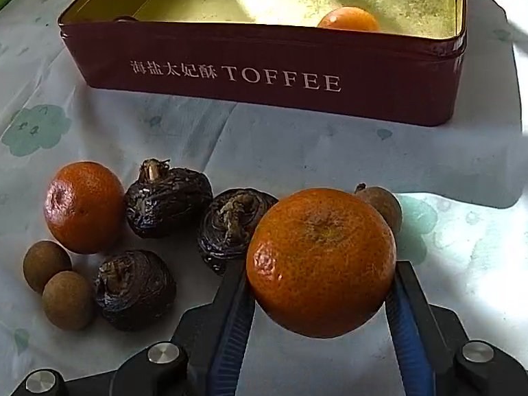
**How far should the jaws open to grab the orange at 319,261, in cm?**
4 cm

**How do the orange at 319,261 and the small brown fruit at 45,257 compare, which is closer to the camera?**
The orange

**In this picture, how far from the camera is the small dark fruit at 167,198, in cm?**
15 cm

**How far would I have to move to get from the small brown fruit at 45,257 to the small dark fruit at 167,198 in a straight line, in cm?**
7 cm

